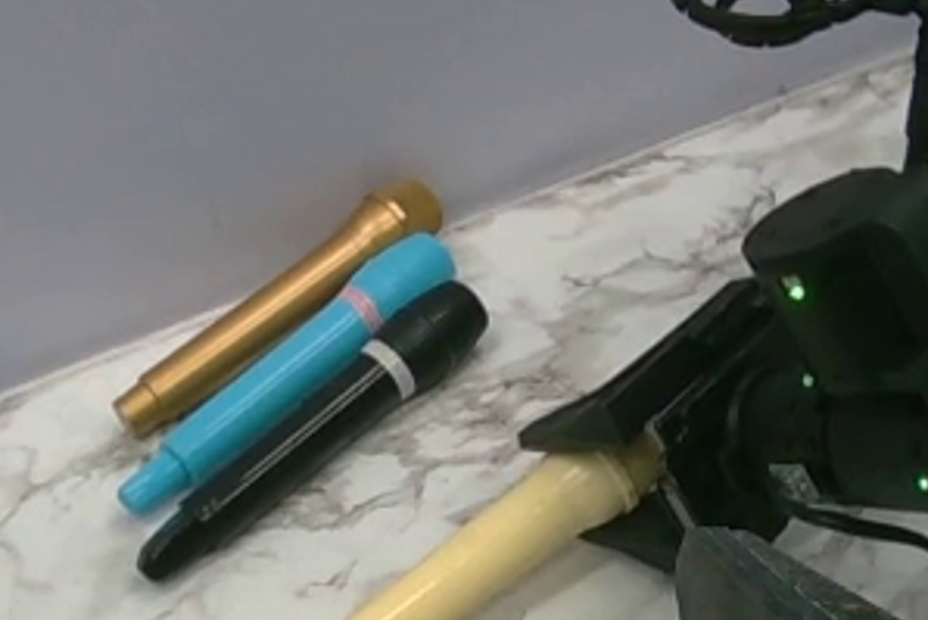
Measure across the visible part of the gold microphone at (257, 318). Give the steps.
True size ≈ 23.2 cm
Opposite edges: (123, 418), (431, 191)
Apparent size = √((431 − 123)² + (418 − 191)²) = 383 px
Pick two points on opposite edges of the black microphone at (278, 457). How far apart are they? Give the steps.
True size ≈ 23.4 cm
Opposite edges: (140, 569), (478, 299)
Apparent size = √((478 − 140)² + (569 − 299)²) = 433 px
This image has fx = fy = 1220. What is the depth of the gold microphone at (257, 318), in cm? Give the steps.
Depth = focal length × true size / apparent size = 1220 × 23.2 / 383 = 73.9 cm
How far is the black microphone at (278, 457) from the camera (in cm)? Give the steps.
Depth = focal length × true size / apparent size = 1220 × 23.4 / 433 = 65.9 cm
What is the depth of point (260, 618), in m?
0.602
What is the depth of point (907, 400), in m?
0.416
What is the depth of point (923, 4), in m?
0.535
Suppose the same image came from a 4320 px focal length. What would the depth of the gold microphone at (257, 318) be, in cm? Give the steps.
Depth = focal length × true size / apparent size = 4320 × 23.2 / 383 = 261.7 cm
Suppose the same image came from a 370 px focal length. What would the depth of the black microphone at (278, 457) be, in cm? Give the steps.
Depth = focal length × true size / apparent size = 370 × 23.4 / 433 = 20.0 cm
